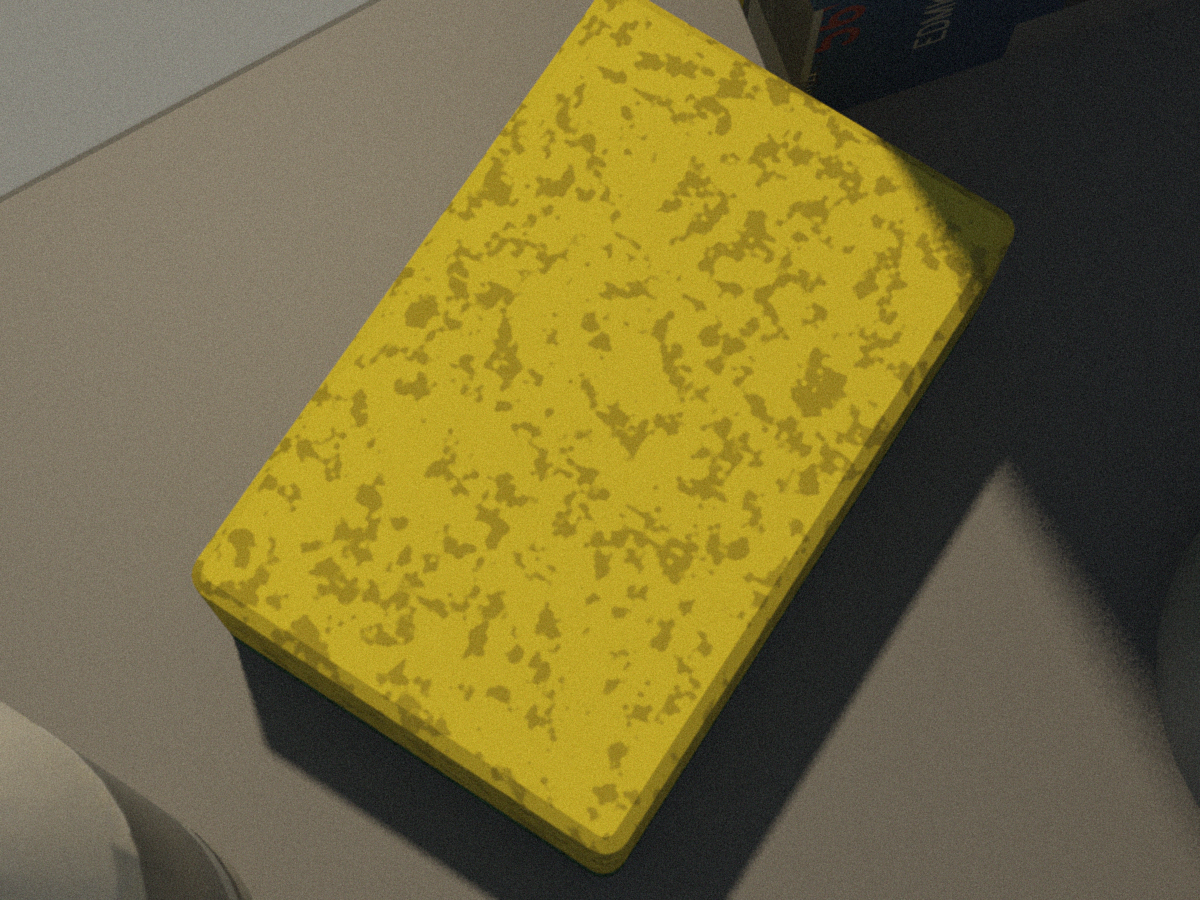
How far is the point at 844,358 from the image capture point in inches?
13.20

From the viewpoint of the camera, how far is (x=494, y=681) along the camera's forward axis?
1.059 feet

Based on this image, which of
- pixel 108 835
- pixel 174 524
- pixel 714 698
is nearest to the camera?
pixel 108 835

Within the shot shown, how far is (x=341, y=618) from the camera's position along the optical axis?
32.5 cm

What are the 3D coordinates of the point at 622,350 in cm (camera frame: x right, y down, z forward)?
(0.3, -1.4, 33.5)

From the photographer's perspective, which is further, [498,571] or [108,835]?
[498,571]

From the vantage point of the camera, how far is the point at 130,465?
0.37 m

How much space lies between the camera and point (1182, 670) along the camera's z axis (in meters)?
0.35

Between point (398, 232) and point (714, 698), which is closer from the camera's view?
point (714, 698)

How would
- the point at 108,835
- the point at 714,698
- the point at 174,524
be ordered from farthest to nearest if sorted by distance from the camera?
the point at 174,524
the point at 714,698
the point at 108,835

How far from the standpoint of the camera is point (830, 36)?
355 mm

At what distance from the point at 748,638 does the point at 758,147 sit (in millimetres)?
72

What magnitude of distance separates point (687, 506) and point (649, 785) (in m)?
0.04

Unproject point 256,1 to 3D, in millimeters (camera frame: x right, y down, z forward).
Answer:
(-194, -253, 1332)

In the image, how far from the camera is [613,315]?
33.7 cm

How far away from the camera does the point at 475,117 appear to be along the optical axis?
0.39 m

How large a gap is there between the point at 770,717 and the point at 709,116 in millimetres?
92

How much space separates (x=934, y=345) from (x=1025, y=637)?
0.06 meters

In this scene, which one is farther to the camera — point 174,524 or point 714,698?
point 174,524

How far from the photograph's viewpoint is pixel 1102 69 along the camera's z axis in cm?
39.0

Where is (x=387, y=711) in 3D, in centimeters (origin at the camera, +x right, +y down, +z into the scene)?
(-2.9, 3.6, 32.3)

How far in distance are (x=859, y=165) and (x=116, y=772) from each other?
14.4 centimetres
